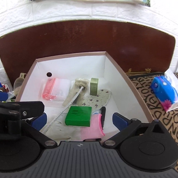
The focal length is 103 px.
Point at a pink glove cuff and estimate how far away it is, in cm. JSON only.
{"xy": [94, 126], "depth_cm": 23.6}
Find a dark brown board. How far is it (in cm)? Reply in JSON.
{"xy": [77, 37], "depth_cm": 31.2}
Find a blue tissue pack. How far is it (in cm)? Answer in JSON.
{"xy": [167, 90], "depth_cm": 25.6}
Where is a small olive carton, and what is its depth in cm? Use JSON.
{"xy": [94, 86], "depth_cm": 31.3}
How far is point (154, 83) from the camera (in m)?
0.317
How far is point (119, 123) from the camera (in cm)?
10.8
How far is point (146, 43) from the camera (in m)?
0.340
